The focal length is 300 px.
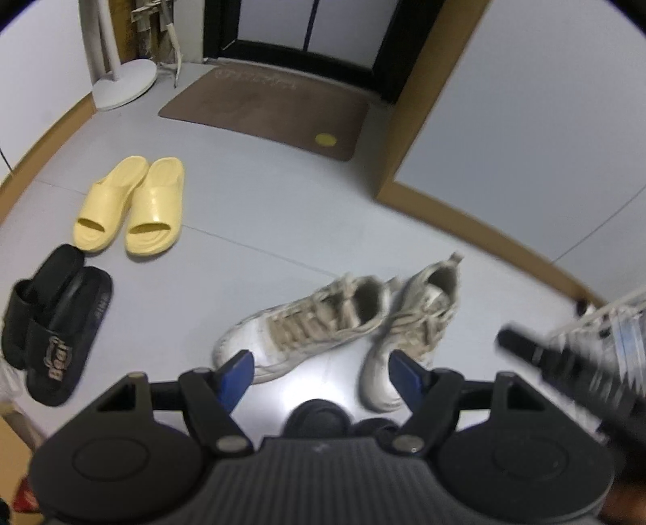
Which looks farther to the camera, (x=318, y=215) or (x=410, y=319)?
(x=318, y=215)

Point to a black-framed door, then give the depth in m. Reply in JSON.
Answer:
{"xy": [306, 36], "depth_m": 0.721}

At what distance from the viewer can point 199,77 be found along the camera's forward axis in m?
0.772

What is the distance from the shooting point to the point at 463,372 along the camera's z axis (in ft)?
1.710

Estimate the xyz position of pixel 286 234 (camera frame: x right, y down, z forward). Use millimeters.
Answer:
(-66, -98, 570)

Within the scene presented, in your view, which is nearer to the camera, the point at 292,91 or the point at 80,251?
the point at 80,251

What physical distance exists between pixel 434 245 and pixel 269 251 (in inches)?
14.54

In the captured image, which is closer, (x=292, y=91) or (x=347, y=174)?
(x=347, y=174)

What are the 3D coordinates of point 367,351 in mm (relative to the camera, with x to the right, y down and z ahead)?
(80, 115, 502)

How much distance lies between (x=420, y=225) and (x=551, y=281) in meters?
0.446

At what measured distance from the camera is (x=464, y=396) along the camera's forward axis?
0.079 meters

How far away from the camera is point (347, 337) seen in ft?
1.388

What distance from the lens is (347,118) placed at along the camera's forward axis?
2.580 feet

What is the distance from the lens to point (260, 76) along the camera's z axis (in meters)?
0.815

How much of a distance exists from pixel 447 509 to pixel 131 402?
0.090m

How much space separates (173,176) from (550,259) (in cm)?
90.7

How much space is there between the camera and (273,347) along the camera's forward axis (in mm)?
411

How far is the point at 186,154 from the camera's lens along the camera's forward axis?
2.008 feet
